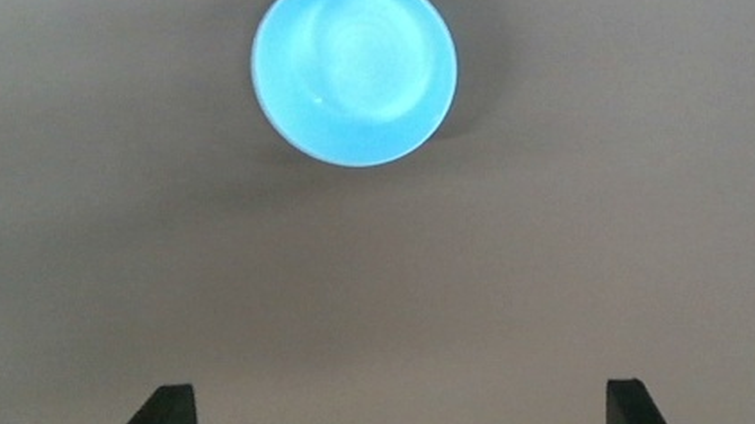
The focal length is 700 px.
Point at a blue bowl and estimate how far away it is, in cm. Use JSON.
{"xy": [355, 53], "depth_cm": 45.6}
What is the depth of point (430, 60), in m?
0.452
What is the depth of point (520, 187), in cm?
49.3
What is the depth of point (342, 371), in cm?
54.2
